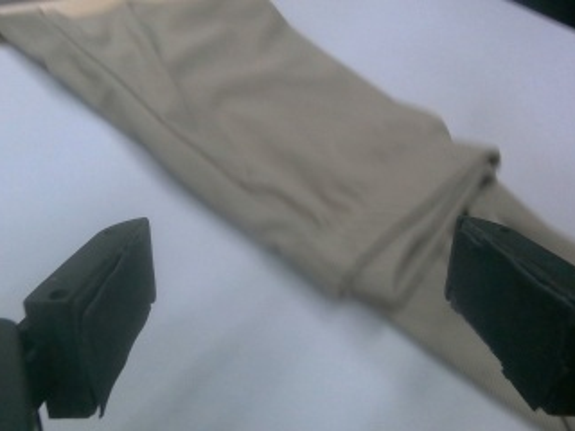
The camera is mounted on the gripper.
Depth estimate for the spot at pixel (223,331), please. (Unit: m) Digits only.
=> 0.160
I need to know which of the spot at pixel (509,83) and the spot at pixel (137,180) is farther from the camera.
=> spot at pixel (509,83)
Please compare the spot at pixel (469,43) and the spot at pixel (114,140) and say which is nearer to the camera.
=> spot at pixel (114,140)
Depth estimate for the spot at pixel (119,166), please. (Unit: m) Digits only.
=> 0.205
